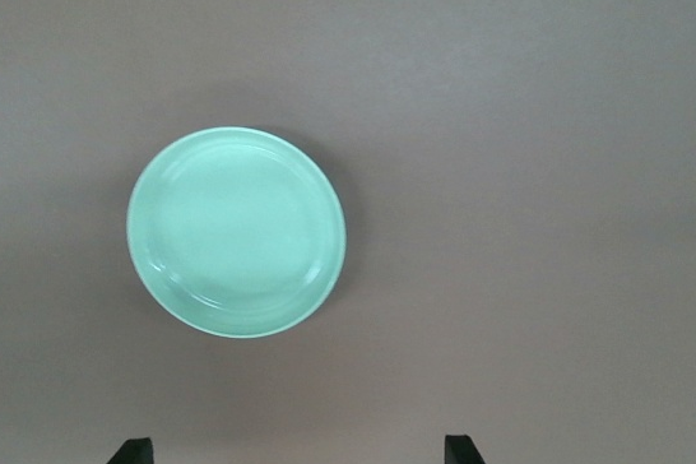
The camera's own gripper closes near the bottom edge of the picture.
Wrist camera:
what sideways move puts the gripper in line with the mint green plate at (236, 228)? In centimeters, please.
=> Roughly 7.7 centimeters to the left.
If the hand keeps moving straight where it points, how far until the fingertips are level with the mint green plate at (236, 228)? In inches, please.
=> Looks like 12.4 inches.
